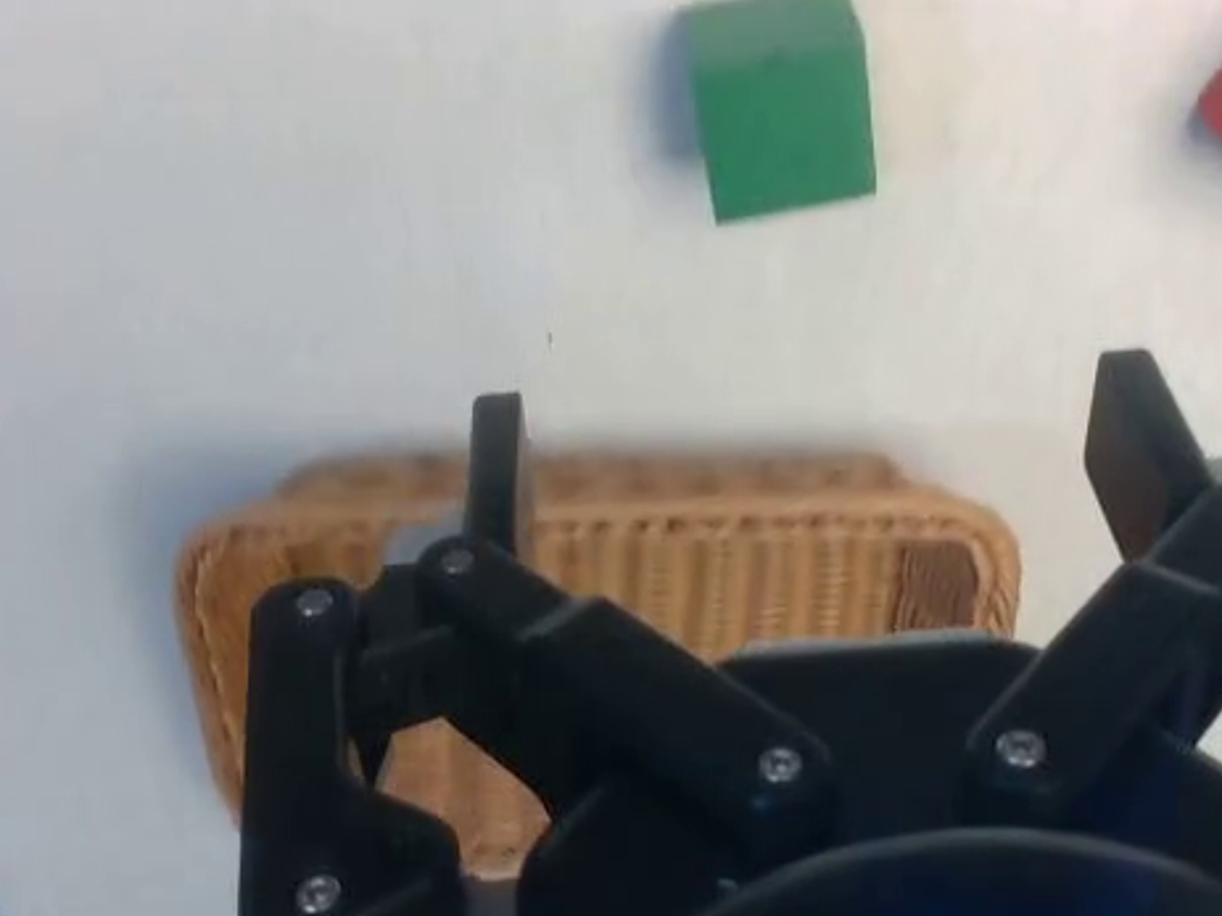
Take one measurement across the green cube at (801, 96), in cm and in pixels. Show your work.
Actual size ≈ 5.0 cm
Endpoints: (695, 114), (867, 86)
Apparent size = √((867 - 695)² + (114 - 86)²) = 174 px
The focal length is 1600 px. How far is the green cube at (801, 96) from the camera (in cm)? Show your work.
Depth = focal length · actual size / apparent size = 1600 · 5.0 / 174 = 46.0 cm
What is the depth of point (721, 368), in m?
0.58
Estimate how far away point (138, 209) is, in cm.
53.7
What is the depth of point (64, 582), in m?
0.64
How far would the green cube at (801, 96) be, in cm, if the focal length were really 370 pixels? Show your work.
Depth = focal length · actual size / apparent size = 370 · 5.0 / 174 = 10.6 cm
